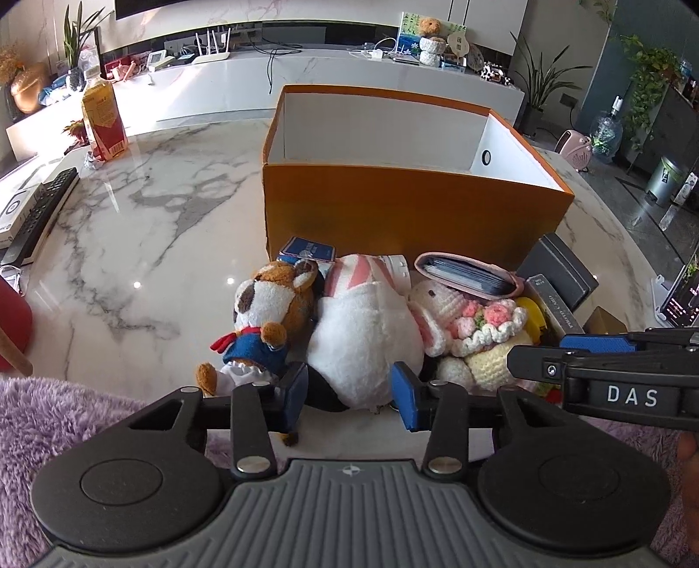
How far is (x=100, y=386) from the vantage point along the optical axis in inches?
8.44

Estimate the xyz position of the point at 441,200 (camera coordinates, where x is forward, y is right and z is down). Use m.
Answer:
(0.259, 0.076, -0.077)

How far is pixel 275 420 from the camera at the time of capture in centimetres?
9.8

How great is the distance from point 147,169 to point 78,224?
0.468ft

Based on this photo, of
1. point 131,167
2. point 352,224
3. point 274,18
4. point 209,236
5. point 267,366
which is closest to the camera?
point 267,366

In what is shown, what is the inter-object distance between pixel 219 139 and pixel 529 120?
6.589 feet

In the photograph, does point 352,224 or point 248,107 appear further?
point 248,107

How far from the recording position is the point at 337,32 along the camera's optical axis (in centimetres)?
144.4

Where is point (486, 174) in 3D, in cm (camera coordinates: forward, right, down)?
(42.9, 20.0, -17.3)

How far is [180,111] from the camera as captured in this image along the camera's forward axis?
4.608ft

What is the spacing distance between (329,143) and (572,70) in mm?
2369

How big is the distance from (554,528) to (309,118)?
1.482 feet

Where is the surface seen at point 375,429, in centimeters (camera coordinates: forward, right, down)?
(22.8, 1.9, 10.2)

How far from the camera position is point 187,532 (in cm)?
3.9

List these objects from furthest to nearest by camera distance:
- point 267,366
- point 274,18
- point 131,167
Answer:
1. point 274,18
2. point 131,167
3. point 267,366

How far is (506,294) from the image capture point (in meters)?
0.227

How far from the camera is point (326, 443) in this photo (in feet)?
0.715

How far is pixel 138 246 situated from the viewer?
1.033ft

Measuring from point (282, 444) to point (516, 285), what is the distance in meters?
0.213

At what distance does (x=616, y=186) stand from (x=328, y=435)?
2.494 m

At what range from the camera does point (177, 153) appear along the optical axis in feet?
1.460

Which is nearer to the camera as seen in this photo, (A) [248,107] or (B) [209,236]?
(B) [209,236]

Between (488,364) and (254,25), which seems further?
(254,25)
